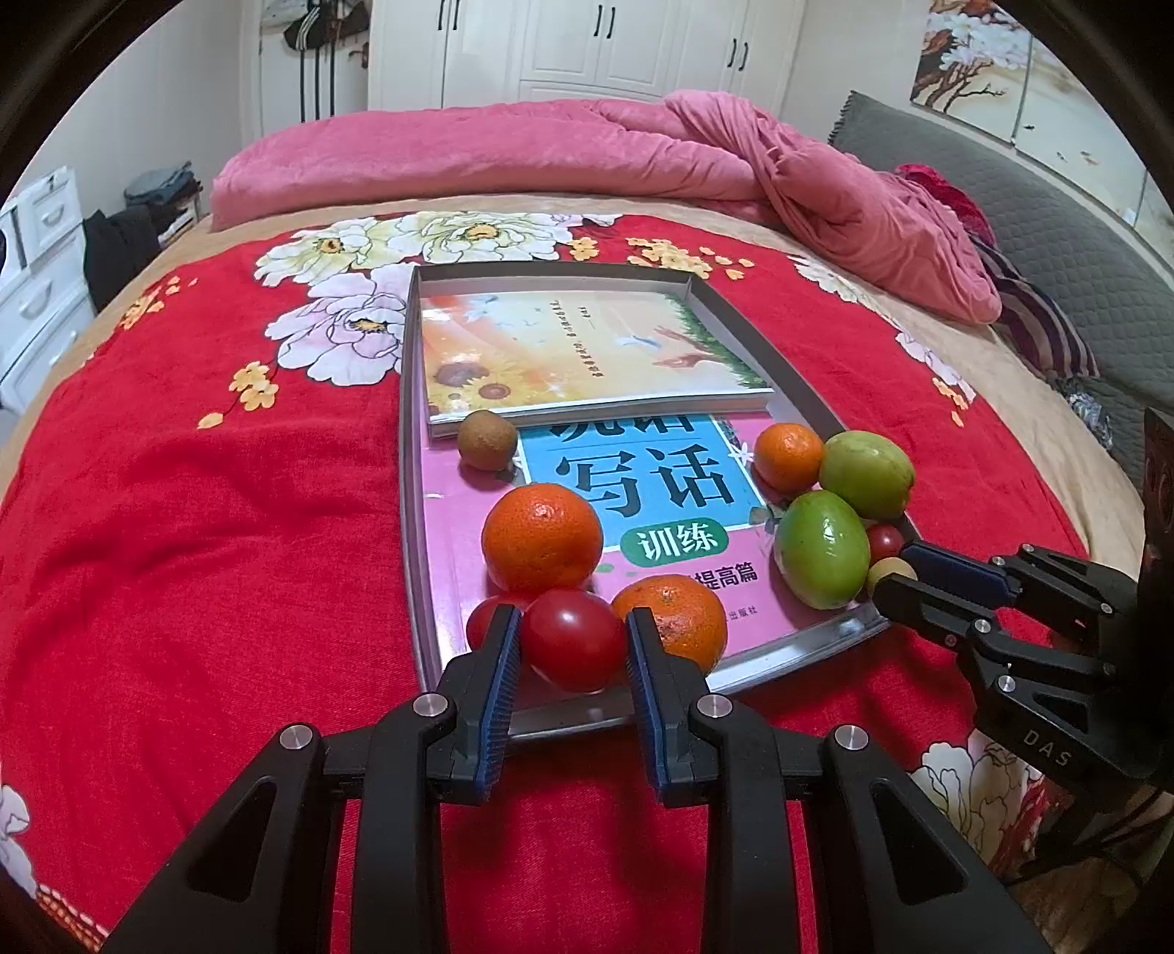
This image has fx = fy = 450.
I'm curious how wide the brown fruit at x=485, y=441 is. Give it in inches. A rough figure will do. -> 1in
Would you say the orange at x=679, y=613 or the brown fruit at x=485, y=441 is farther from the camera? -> the brown fruit
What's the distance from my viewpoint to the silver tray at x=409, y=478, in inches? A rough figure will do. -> 7in
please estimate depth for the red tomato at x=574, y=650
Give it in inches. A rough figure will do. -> 4in
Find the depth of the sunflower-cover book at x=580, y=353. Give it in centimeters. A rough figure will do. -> 26cm
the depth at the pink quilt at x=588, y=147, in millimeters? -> 532mm
